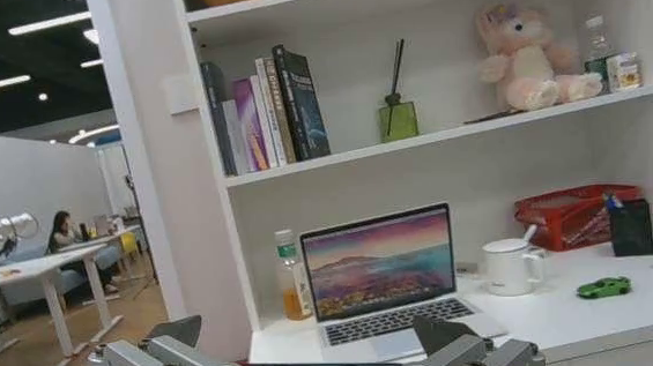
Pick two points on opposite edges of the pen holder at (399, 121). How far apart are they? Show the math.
Physical span ≈ 9.1 cm
Edge pixels: (379, 125), (416, 119)
Apparent span = √((416 - 379)² + (125 - 119)²) = 37 px
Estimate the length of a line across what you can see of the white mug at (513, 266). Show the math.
Physical span ≈ 10.6 cm
Edge pixels: (511, 240), (517, 295)
Apparent span = √((517 - 511)² + (295 - 240)²) = 55 px
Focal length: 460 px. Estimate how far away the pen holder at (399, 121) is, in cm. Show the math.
Distance = focal length · physical span / apparent span = 460 · 9.1 / 37 = 113.1 cm
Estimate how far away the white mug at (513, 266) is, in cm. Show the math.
Distance = focal length · physical span / apparent span = 460 · 10.6 / 55 = 88.7 cm
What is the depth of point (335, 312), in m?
0.919
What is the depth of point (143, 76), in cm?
115.0
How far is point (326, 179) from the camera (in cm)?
118.6
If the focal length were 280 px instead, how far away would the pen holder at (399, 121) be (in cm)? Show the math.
Distance = focal length · physical span / apparent span = 280 · 9.1 / 37 = 68.9 cm
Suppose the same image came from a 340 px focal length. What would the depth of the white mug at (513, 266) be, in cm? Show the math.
Distance = focal length · physical span / apparent span = 340 · 10.6 / 55 = 65.5 cm
